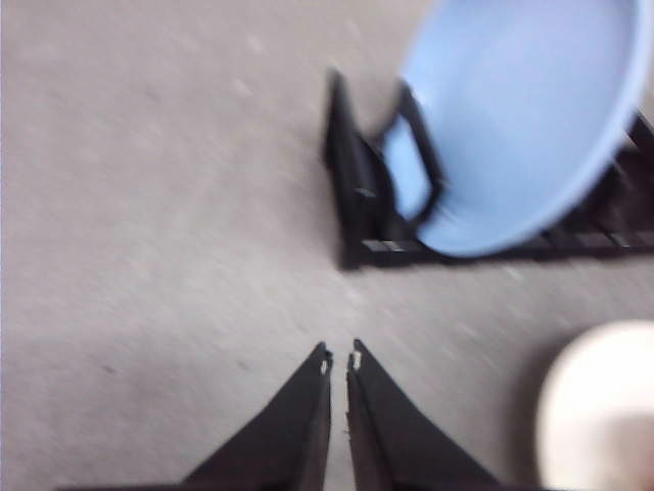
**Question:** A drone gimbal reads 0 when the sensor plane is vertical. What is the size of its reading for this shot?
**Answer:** 50°

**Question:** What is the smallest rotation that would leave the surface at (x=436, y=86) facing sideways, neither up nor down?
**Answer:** 37°

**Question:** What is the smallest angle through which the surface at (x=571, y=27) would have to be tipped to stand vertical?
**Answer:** 15°

